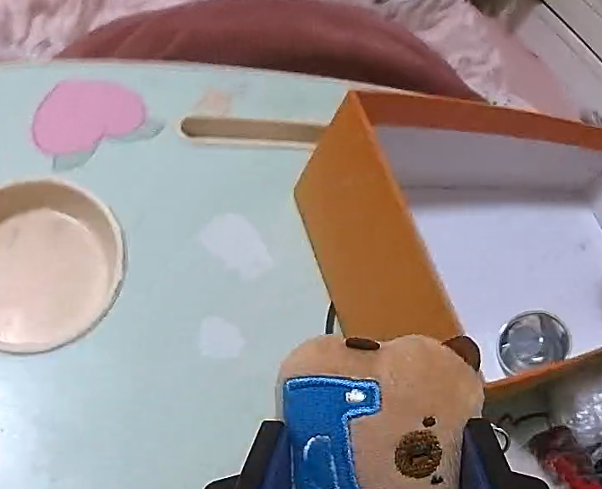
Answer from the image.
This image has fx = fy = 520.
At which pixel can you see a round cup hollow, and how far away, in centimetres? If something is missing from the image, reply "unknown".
(33, 268), 19.8 centimeters
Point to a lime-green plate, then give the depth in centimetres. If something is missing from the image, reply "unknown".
unknown
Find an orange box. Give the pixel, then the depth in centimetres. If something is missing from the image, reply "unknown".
(367, 226), 20.1 centimeters
